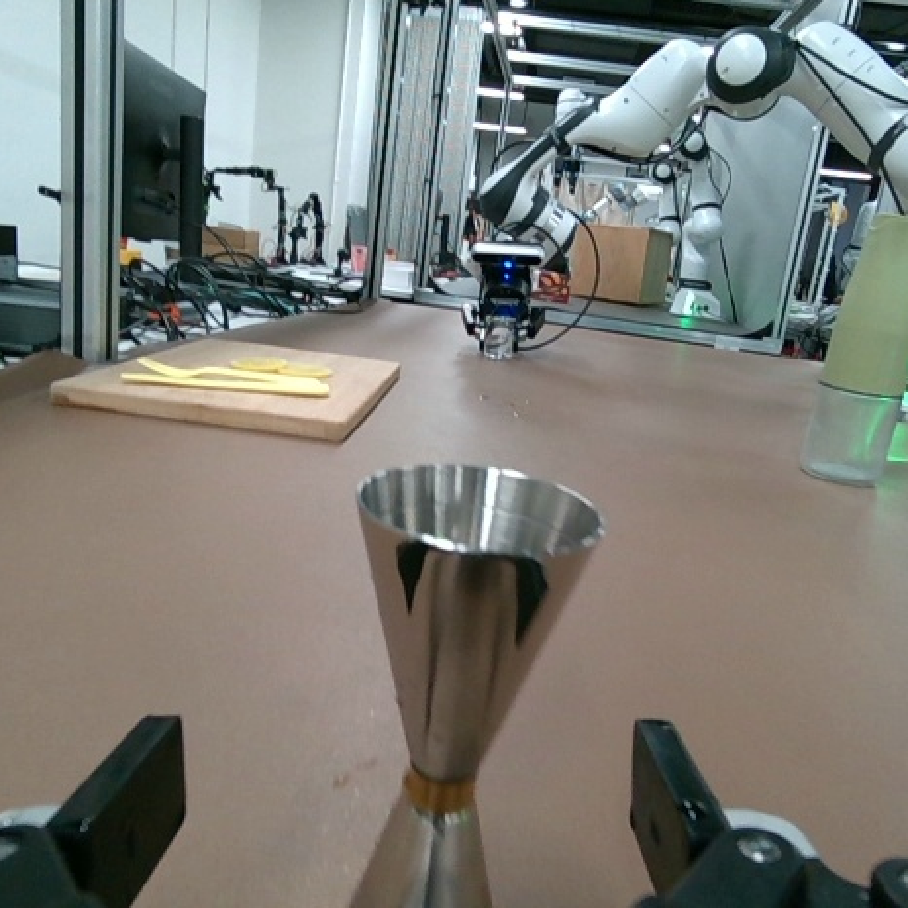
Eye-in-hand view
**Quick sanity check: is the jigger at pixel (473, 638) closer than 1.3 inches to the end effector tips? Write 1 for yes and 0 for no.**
0

